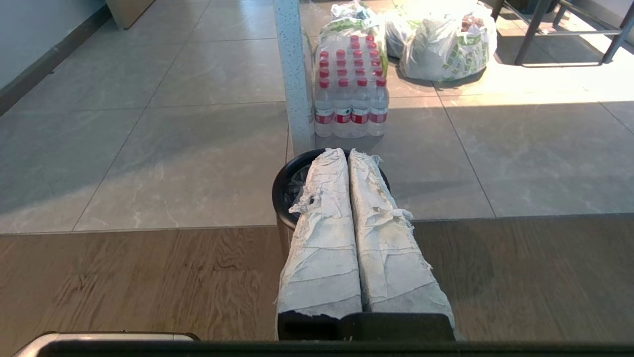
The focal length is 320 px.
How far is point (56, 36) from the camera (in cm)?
164.0
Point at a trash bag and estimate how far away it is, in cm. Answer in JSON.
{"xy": [452, 42], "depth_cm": 128.1}
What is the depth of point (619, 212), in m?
0.926
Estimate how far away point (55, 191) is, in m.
1.035
